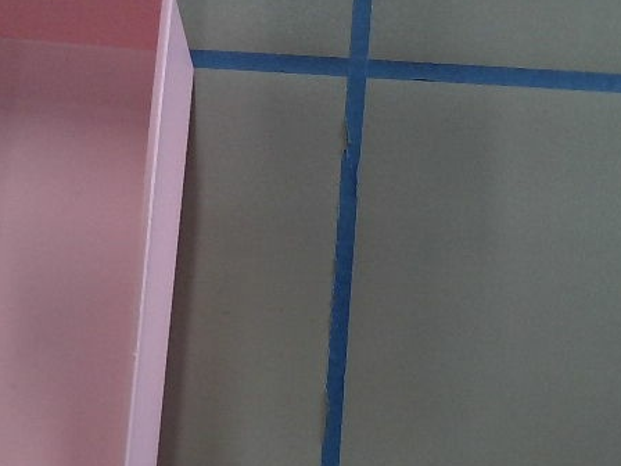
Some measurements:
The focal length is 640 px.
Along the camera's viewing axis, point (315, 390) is 351 millimetres out.
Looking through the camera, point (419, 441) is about 351 millimetres away.
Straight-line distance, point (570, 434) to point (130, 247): 263 millimetres.
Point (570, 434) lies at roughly 352 millimetres from the camera.
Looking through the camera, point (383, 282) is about 355 millimetres away.
